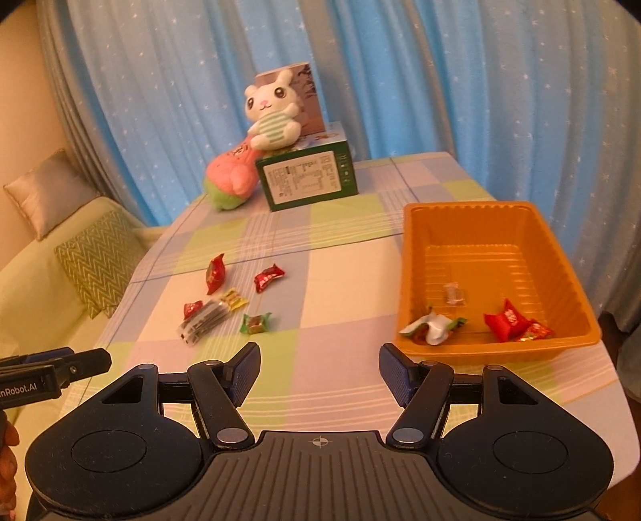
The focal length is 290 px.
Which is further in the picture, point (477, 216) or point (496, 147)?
point (496, 147)

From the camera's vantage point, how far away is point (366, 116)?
0.801 m

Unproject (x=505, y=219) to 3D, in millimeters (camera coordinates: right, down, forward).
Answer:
(287, -89, 394)

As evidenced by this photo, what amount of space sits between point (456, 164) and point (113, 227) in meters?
1.393

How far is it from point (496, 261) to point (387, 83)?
26.46 inches

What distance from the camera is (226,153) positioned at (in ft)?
2.349

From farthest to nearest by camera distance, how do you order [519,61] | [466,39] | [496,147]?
1. [496,147]
2. [466,39]
3. [519,61]

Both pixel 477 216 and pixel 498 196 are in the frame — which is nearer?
pixel 477 216

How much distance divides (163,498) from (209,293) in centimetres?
48.0

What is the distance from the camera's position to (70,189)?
1.104 m

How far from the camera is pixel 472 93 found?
26.15 inches

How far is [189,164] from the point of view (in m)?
1.132

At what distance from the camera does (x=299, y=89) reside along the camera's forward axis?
609mm

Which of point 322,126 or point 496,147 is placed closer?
point 322,126

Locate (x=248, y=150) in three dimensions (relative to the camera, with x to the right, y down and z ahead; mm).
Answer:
(-180, -324, 709)

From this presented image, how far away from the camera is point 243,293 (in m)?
0.473

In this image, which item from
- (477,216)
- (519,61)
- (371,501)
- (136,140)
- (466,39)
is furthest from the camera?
(136,140)

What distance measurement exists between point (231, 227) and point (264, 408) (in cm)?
46.2

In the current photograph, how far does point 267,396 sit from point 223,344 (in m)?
0.117

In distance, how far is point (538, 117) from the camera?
602 millimetres

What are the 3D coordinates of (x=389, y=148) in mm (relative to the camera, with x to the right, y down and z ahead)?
(226, -416, 890)

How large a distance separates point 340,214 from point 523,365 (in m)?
0.432

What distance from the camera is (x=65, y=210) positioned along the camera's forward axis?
1.066 meters
